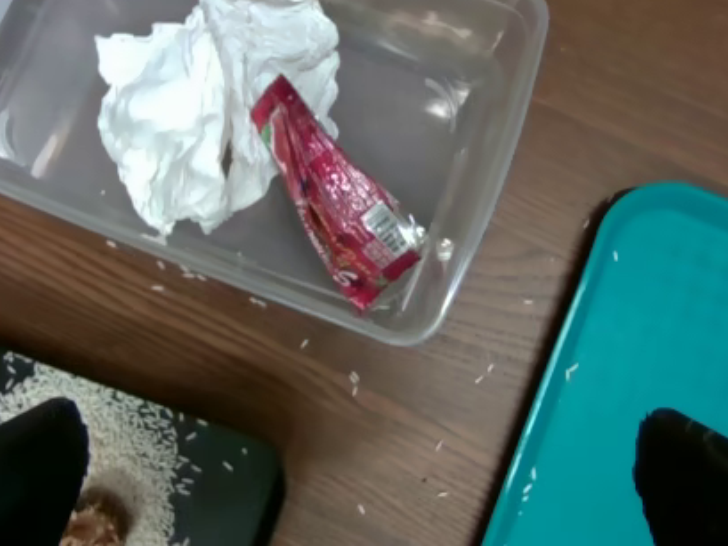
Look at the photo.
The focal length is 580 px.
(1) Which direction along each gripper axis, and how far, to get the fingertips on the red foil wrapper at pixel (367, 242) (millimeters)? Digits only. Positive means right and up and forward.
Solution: +2, -87, +234
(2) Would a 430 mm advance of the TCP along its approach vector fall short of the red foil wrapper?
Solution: no
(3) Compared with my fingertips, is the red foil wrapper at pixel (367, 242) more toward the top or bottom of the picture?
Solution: top
